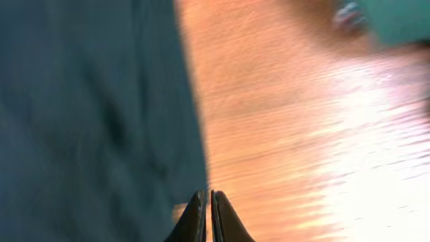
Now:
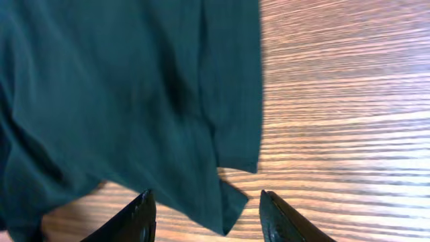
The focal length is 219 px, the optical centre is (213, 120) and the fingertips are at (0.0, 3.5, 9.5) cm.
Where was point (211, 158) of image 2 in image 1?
[164, 201]
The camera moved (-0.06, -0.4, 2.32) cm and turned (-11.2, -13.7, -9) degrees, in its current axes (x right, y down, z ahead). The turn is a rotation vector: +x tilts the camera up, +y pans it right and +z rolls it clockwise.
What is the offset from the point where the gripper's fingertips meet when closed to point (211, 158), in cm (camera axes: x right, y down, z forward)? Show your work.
Match in image 1: (164, 201)
Lens distortion: small
Without the rotation = (164, 201) rotated by (11.2, 13.7, 9) degrees = (210, 150)
Shift in y = 150 - 158 = -8 px, too small to triangulate
Depth by eye: about 19.0 cm
Right of the camera = (x - centre x) * depth / focal length = (211 - 213) * 19.0 / 219 = -0.2 cm
Down from the camera = (y - centre y) * depth / focal length = (158 - 120) * 19.0 / 219 = 3.3 cm
From the fingertips = (right, down, depth) - fingertips = (-0.2, 3.3, 19.0) - (0.0, 3.5, 9.5) = (-0.2, -0.2, 9.5) cm
Is that point where the fingertips would close? no
